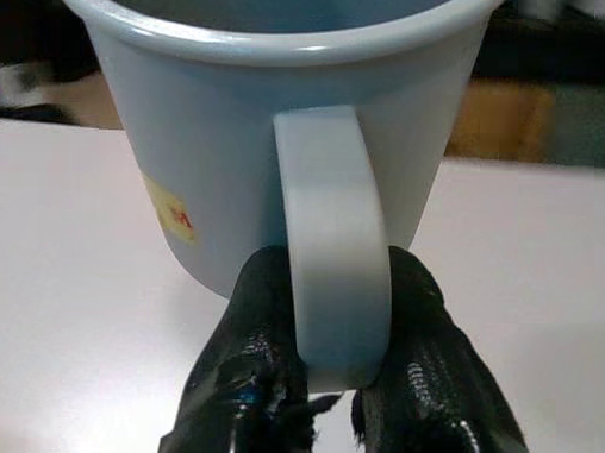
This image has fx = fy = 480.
Judging from the image, how far is the light blue mug at (267,86) from the spot at (332,73)? Report lengths in inches. ~0.4in
